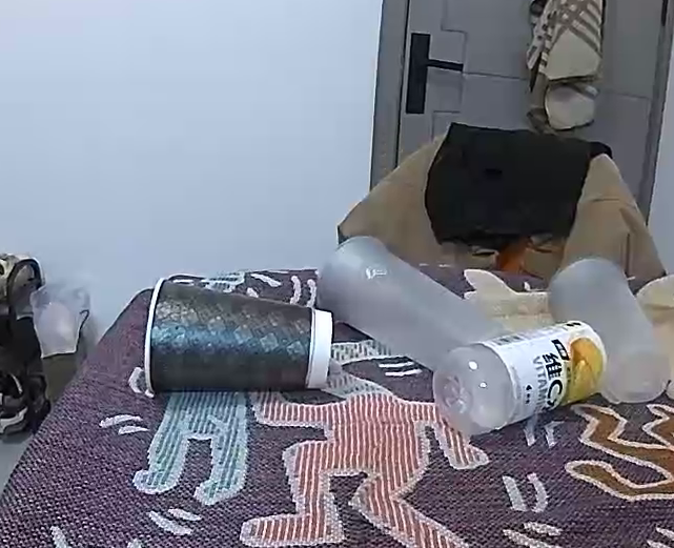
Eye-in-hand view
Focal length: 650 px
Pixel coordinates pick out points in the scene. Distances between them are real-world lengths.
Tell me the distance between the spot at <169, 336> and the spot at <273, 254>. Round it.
roughly 149 cm

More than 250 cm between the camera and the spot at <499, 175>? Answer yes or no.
no

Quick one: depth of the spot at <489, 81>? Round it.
roughly 181 cm

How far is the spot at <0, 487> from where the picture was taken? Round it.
roughly 156 cm

